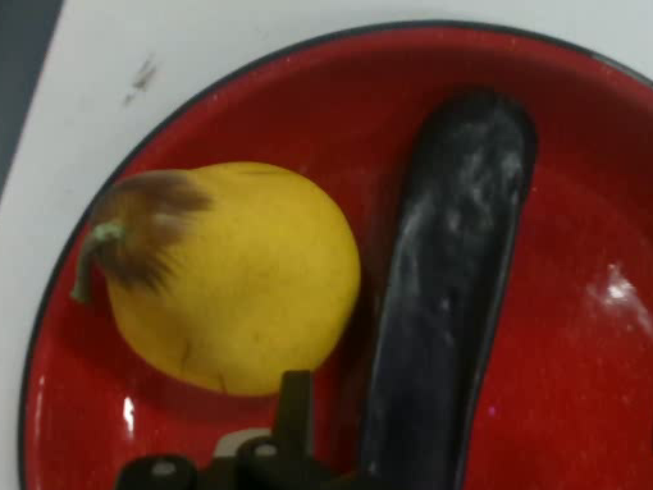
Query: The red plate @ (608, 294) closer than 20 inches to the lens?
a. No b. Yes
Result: b.
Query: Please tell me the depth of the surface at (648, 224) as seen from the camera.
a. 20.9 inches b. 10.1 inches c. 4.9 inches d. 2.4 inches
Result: b.
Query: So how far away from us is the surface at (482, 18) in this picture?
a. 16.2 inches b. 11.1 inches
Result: b.
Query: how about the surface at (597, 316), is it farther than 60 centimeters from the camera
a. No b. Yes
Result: a.
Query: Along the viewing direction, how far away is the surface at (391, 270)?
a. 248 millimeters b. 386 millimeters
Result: a.
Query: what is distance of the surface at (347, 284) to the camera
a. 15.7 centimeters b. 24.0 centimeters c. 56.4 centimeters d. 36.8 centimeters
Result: b.
